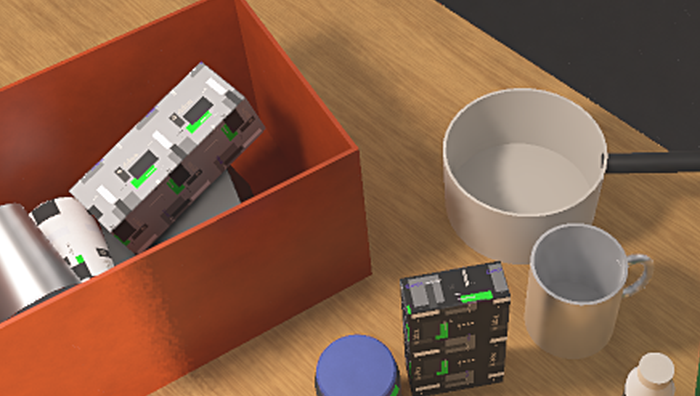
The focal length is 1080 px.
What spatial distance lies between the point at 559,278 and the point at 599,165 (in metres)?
0.128

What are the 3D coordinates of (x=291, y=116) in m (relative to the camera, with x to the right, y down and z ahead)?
(-0.062, -0.087, 1.144)

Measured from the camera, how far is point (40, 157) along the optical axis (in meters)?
1.153

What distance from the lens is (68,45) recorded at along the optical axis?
4.590 ft

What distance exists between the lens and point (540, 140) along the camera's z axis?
1.236 m

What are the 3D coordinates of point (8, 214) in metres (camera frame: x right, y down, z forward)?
(-0.328, 0.015, 1.040)

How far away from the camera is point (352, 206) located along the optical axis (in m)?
1.050

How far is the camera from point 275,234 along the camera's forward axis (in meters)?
1.016

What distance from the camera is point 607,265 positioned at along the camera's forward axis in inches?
42.46

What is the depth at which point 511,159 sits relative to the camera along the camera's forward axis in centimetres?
123.7

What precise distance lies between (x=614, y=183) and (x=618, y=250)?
0.620 ft

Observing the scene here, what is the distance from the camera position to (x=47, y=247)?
3.421ft

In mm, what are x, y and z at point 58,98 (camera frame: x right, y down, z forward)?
(-299, -102, 1106)

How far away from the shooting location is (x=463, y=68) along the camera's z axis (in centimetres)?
132.8
